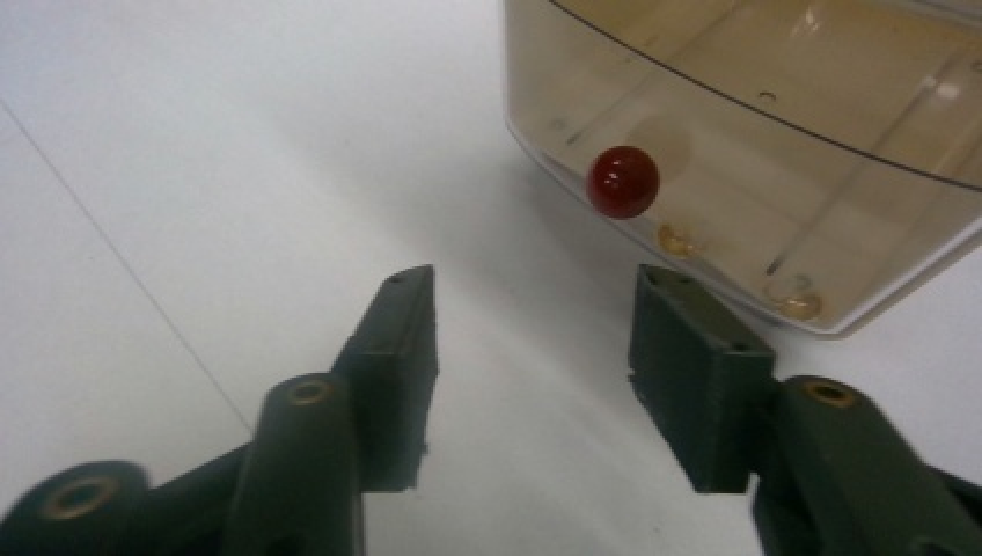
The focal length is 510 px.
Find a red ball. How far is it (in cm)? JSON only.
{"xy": [621, 179], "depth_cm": 11.5}
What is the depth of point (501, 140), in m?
0.203
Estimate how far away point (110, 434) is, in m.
0.153
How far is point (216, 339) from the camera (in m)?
0.167
